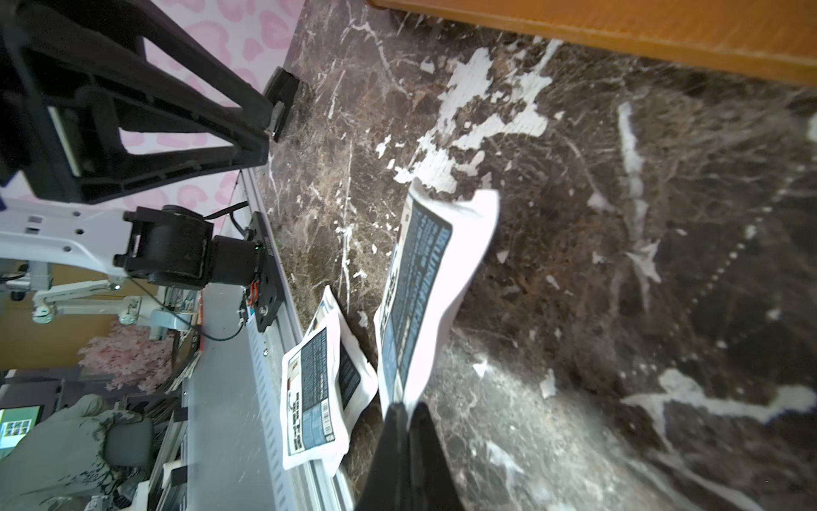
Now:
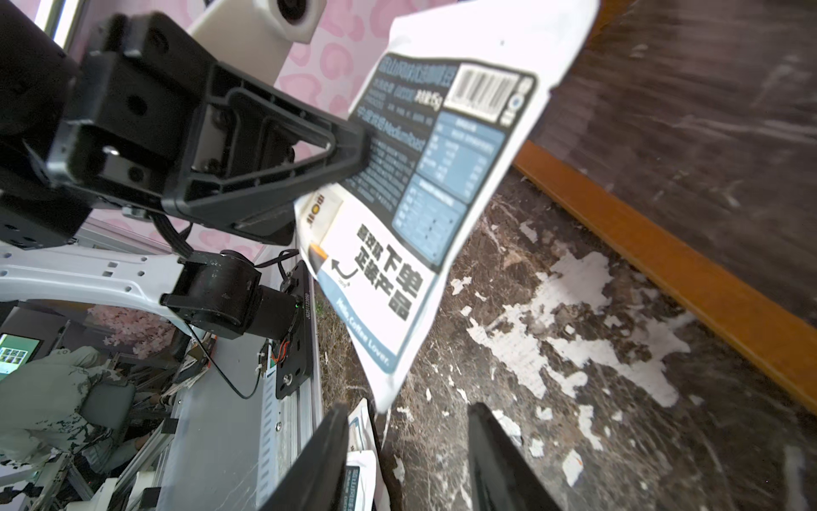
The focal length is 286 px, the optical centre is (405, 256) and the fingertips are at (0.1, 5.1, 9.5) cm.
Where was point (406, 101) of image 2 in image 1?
out of view
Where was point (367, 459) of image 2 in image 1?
[331, 317]
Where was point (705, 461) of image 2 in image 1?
[569, 156]
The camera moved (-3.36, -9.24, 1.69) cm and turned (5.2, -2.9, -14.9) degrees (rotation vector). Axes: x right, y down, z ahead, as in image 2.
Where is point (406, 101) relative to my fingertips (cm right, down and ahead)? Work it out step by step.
Same point in image 1: out of view, so can't triangulate
Estimated depth ~ 10.2 cm
Right of the camera ~ 0.0 cm
Down from the camera ~ -5.1 cm
From the fingertips = (right, down, depth) - fingertips = (0.0, -5.1, 10.2) - (0.1, 5.1, 9.5) = (-0.1, -10.2, 0.7) cm
Between the fingers? no
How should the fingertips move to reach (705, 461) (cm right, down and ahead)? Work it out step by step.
Same point in image 1: (569, 156)
Lens distortion: small, but non-square pixels can throw off triangulation
Estimated depth ~ 12.3 cm
Right of the camera ~ 12.9 cm
Down from the camera ~ 8.3 cm
From the fingertips = (right, down, depth) - fingertips = (12.9, 8.3, 12.3) - (0.1, 5.1, 9.5) = (12.8, 3.2, 2.8) cm
Between the fingers? no
